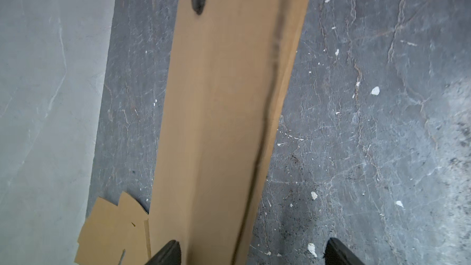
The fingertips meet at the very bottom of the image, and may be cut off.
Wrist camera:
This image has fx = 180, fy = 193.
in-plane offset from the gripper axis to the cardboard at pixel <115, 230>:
left 11 in, then down 8 in
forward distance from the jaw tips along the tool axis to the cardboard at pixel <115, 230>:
8 in
